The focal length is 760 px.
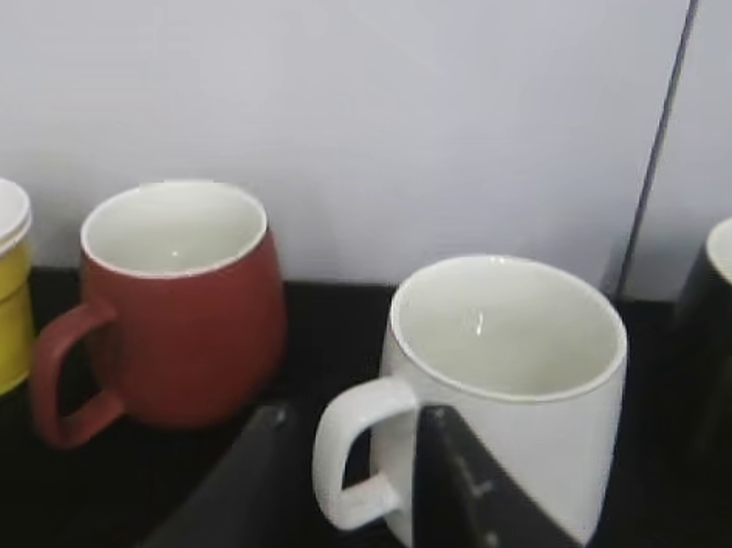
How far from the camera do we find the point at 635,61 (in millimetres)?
376

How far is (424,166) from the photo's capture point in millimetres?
419

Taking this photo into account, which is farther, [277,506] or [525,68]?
[525,68]

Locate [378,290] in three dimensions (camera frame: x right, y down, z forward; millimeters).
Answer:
(7, 9, 423)

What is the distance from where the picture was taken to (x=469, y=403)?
0.739 ft

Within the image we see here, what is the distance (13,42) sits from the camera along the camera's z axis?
1.251ft

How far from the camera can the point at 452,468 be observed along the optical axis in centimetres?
9.5

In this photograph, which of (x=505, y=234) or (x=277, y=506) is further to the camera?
(x=505, y=234)

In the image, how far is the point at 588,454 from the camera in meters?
0.240

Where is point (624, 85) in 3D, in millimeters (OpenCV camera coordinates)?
(128, -94, 384)

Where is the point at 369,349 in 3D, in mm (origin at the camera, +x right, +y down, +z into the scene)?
(1, 37, 374)

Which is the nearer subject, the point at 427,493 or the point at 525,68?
the point at 427,493

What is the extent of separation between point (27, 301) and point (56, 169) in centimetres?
11.3

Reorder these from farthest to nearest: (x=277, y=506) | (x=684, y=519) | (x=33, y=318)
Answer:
(x=33, y=318)
(x=684, y=519)
(x=277, y=506)

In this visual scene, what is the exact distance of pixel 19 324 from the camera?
33.2 centimetres

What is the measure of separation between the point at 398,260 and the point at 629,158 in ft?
0.455

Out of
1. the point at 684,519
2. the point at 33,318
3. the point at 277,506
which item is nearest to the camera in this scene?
the point at 277,506

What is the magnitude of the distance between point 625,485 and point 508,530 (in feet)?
0.770

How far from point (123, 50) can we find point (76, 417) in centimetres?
19.0

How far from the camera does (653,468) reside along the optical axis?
0.303 meters

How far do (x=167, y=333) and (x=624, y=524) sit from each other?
18.3 cm

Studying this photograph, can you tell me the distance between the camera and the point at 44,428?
282 millimetres

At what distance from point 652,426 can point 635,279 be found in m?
0.145
